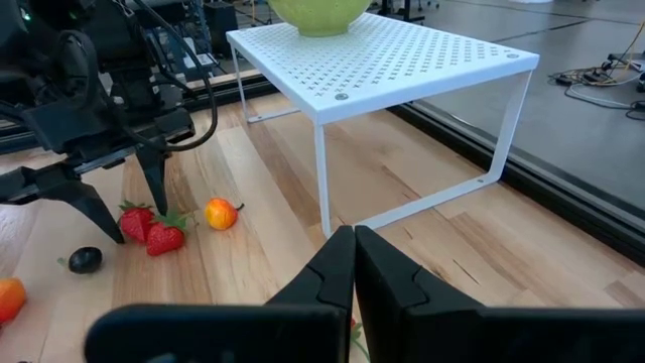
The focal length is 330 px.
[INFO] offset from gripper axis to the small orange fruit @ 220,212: Left: 12 cm, down: 9 cm.
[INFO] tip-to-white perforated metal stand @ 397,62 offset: Right: 6 cm, up: 5 cm, forward: 23 cm.
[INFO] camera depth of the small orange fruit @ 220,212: 33 cm.
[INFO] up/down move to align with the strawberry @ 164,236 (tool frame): Down: 10 cm.
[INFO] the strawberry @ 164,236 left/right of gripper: Left.
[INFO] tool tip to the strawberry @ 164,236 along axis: 17 cm.
